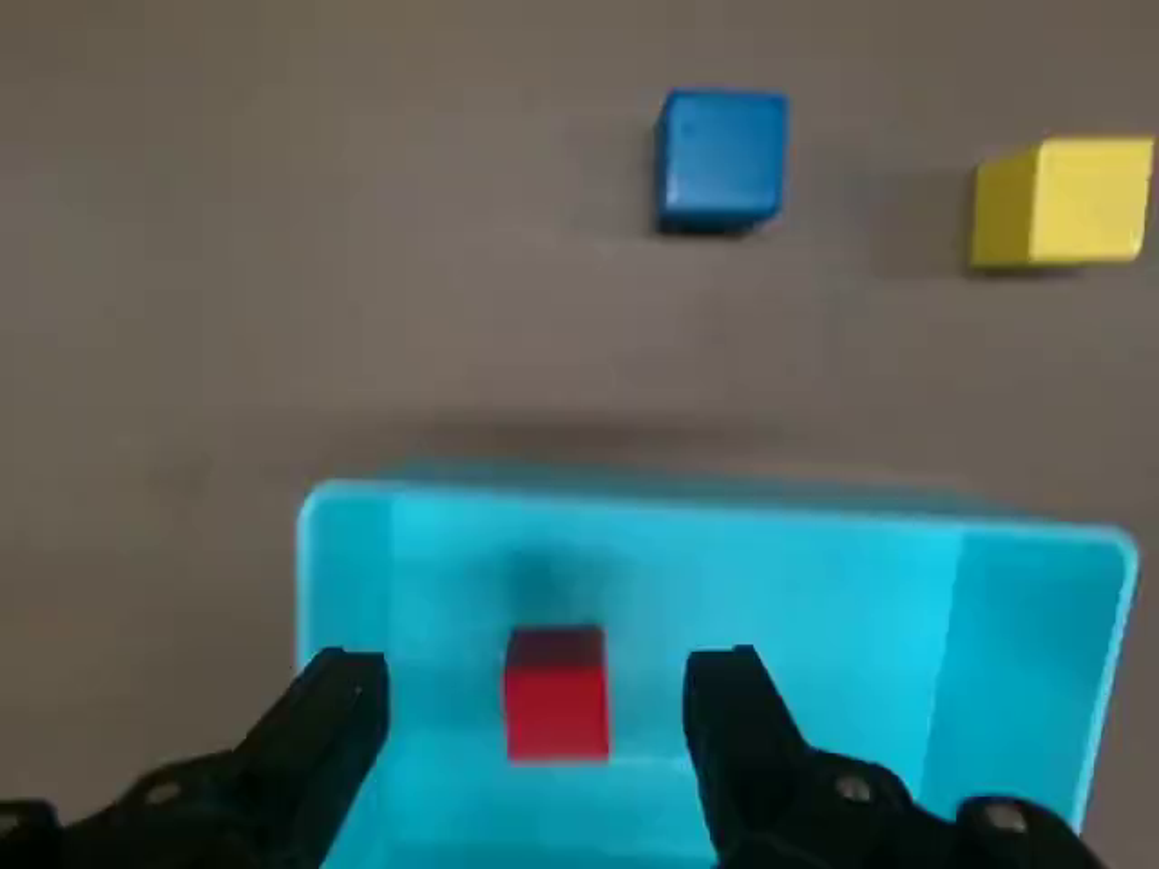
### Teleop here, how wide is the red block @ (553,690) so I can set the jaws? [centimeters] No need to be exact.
Approximately 5 cm.

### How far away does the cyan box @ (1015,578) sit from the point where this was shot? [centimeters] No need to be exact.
Approximately 33 cm.

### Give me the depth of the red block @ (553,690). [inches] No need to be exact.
Approximately 13 in.

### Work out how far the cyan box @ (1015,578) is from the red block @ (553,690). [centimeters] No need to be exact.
Approximately 22 cm.

